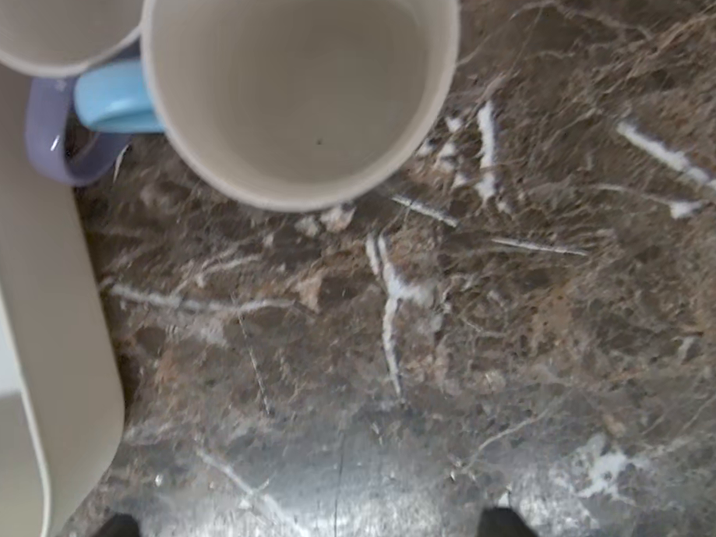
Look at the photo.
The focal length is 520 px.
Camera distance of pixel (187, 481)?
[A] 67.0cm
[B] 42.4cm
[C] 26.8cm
C
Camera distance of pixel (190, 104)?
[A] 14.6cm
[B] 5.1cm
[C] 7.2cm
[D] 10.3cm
A
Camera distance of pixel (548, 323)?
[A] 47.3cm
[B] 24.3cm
B
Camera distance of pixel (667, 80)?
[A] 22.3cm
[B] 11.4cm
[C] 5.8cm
A
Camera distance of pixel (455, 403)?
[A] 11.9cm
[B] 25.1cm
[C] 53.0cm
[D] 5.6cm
B
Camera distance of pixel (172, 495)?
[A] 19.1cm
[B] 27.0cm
B
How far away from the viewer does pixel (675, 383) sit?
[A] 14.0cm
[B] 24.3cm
B
